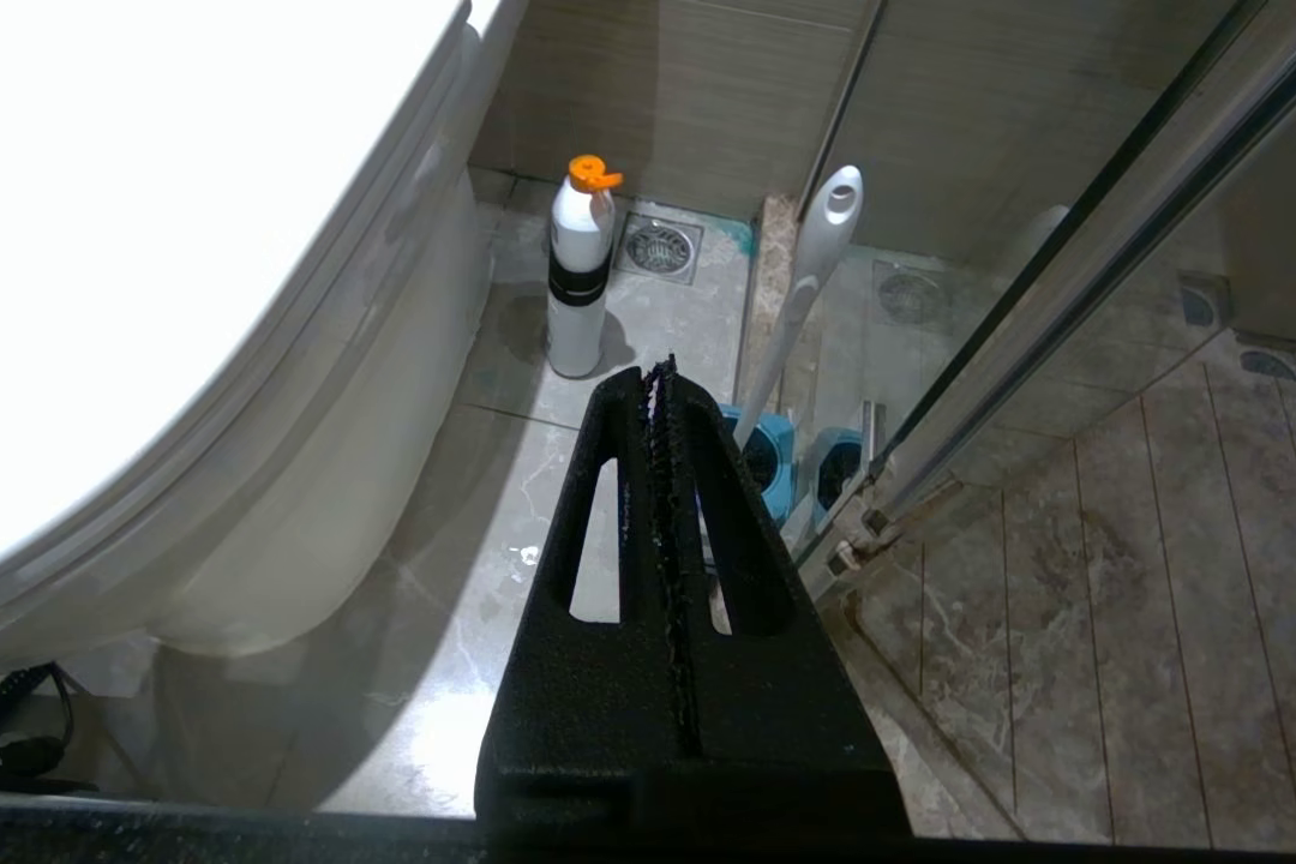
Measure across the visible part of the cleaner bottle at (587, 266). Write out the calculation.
Real span ~ 5.5 cm
Edges: (550, 262), (609, 269)
Apparent span = sqrt((609 - 550)**2 + (269 - 262)**2) = 59 px
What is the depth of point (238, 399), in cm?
34.9
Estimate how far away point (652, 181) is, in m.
0.951
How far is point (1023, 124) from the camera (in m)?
0.757
